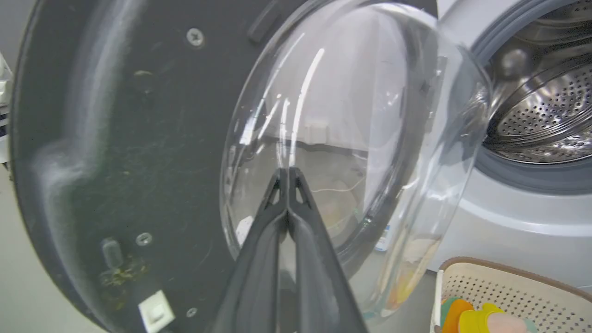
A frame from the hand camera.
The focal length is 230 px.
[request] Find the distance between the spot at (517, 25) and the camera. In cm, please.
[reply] ~30.3 centimetres
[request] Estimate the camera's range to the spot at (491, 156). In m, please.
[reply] ~0.405 metres
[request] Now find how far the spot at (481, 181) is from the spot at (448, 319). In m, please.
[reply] ~0.290 metres
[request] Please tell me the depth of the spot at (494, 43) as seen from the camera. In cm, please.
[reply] ~32.6 centimetres
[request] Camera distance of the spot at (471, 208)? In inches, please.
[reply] ~17.9 inches
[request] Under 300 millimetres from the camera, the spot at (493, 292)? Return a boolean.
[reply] false
